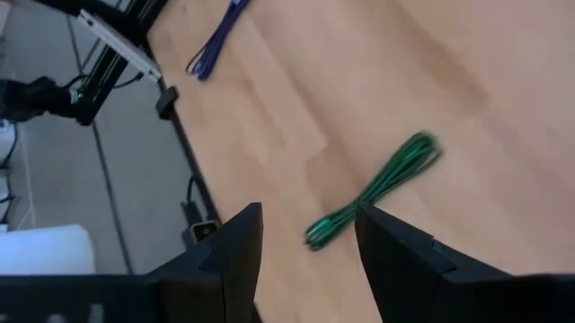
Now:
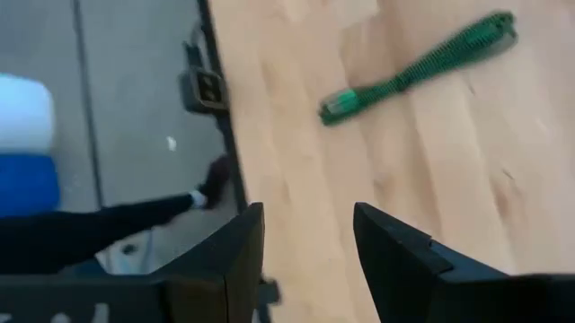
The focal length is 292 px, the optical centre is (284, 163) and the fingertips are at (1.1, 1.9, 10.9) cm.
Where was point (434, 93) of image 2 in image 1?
[393, 204]
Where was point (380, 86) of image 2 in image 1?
[347, 207]
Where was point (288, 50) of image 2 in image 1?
[267, 190]
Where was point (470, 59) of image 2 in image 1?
[411, 172]
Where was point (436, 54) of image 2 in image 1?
[383, 172]
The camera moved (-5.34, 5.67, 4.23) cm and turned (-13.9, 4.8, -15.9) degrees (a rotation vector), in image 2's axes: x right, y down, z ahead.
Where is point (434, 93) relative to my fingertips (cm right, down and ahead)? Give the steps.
Match in image 1: (393, 204)
Lens distortion: small
With the camera's turn undone = (393, 204) rotated by (13.9, -4.8, 15.9) degrees = (360, 157)
Disparity in x = 360 − 434 = -74 px
Pixels from centre = 360 − 284 = 76 px
Depth = (focal length × move right − pixels from centre × move ahead) / disparity = (292 × (-5.34) − 76 × 4.23) / (-74) = (-1559.28 − 321.48) / (-74) = -1880.76 / (-74) = 25.4 cm
Right of the camera ≈ 13.2 cm
Down from the camera ≈ -6.1 cm
Offset = (right, down, depth) − fingertips = (13.2, -6.1, 25.4) − (1.1, 1.9, 10.9) = (12.1, -8.0, 14.5) cm
Between the fingers? no
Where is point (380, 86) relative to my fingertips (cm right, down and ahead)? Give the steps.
Match in image 1: (347, 207)
Lens distortion: small
With the camera's turn undone = (347, 207) rotated by (13.9, -4.8, 15.9) degrees = (317, 148)
Disparity in x = 317 − 380 = -63 px
Pixels from centre = 317 − 284 = 33 px
Depth = (focal length × move right − pixels from centre × move ahead) / disparity = (292 × (-5.34) − 33 × 4.23) / (-63) = (-1559.28 − 139.59) / (-63) = -1698.87 / (-63) = 27.0 cm
Right of the camera = (x − centre x) × depth / focal length = (380 − 284) × 27.0 / 292 = 8.9 cm
Down from the camera = (y − centre y) × depth / focal length = (86 − 163) × 27.0 / 292 = -7.1 cm
Offset = (right, down, depth) − fingertips = (8.9, -7.1, 27.0) − (1.1, 1.9, 10.9) = (7.8, -9.0, 16.1) cm
Between the fingers? no
